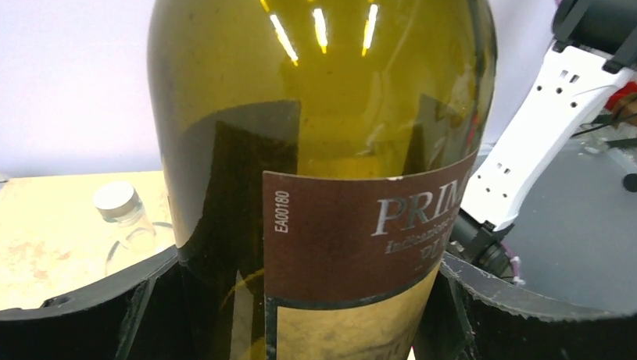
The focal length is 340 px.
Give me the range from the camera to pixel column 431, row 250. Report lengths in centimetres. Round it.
7 cm

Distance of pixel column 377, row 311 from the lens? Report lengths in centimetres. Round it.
7 cm

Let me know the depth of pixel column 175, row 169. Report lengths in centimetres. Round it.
7 cm

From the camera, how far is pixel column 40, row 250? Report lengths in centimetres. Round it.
52 cm

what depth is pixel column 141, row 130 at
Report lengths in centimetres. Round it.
62 cm

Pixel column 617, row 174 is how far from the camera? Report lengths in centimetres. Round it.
67 cm

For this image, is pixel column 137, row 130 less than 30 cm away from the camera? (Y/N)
N

